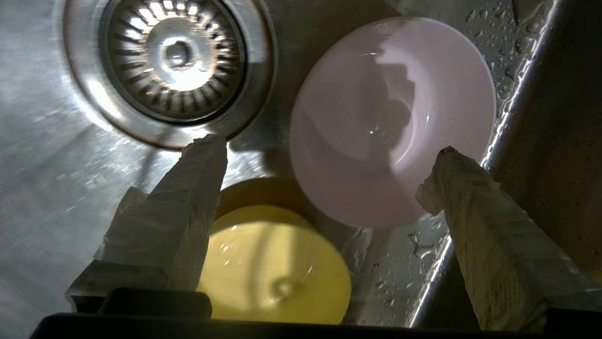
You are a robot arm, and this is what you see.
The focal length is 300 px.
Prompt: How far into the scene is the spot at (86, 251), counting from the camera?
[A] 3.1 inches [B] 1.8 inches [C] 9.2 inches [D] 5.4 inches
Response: C

